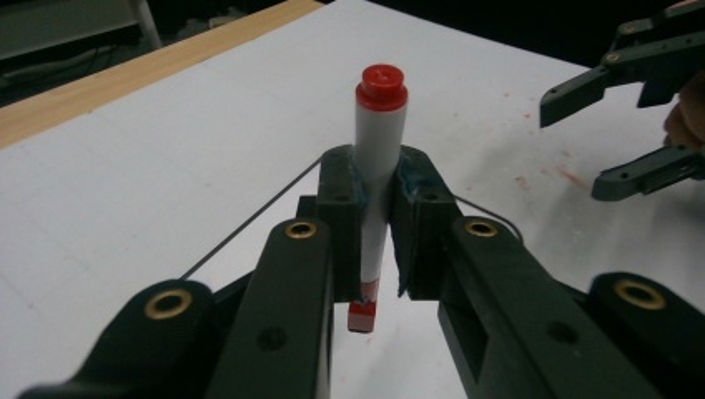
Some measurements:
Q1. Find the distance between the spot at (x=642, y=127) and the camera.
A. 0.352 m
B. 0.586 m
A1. A

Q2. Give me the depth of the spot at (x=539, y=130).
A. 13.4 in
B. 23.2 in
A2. A

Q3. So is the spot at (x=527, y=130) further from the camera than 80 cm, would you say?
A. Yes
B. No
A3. B

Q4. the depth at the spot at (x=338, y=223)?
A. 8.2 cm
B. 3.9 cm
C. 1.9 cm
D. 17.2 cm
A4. A

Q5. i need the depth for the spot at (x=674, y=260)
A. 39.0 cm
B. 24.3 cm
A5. B

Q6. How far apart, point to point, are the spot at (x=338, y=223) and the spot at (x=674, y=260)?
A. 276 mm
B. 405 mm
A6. A

